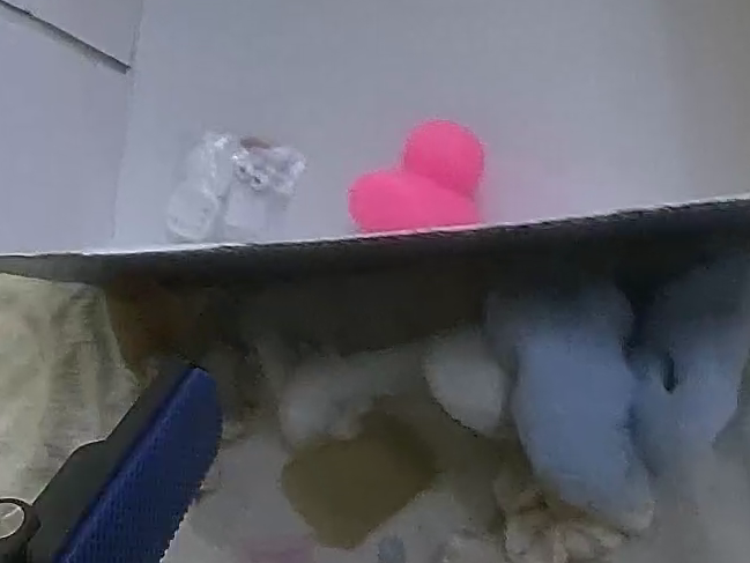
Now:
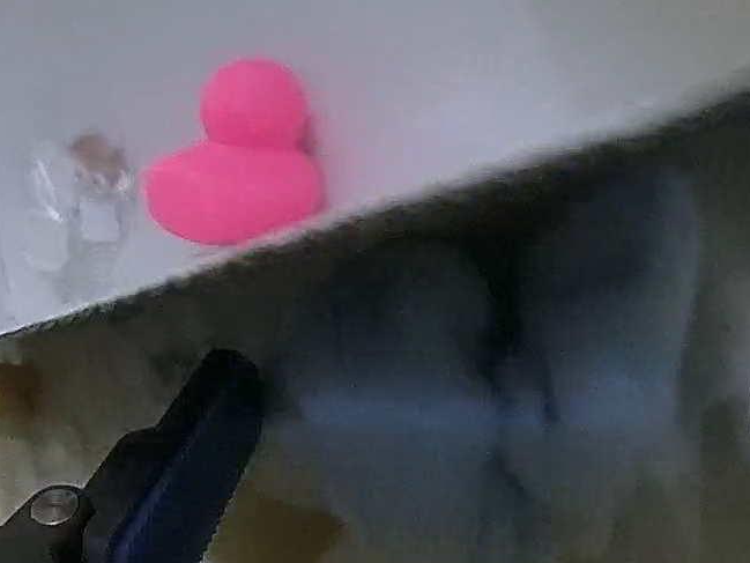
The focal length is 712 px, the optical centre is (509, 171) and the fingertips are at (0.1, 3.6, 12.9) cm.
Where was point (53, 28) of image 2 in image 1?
[238, 41]
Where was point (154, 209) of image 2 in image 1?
[354, 208]
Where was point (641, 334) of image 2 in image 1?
[729, 357]
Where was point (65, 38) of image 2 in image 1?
[249, 53]
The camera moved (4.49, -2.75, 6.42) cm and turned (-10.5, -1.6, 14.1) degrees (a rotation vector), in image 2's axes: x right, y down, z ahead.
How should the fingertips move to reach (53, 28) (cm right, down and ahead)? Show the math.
Same point in image 1: (238, 41)
Lens distortion: too large to triangulate
Depth by eye ≈ 23.3 cm
Right of the camera ≈ -17.8 cm
Down from the camera ≈ -5.6 cm
Offset = (right, down, depth) − fingertips = (-17.8, -5.6, 23.3) − (0.1, 3.6, 12.9) = (-17.9, -9.2, 10.4) cm
Would closing now pinch that exact spot? no
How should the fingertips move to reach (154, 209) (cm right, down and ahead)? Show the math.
Same point in image 1: (354, 208)
Lens distortion: too large to triangulate
Depth by eye ≈ 16.2 cm
Right of the camera ≈ -8.9 cm
Down from the camera ≈ 1.0 cm
Offset = (right, down, depth) − fingertips = (-8.9, 1.0, 16.2) − (0.1, 3.6, 12.9) = (-9.0, -2.6, 3.3) cm
Would closing now pinch that exact spot? no
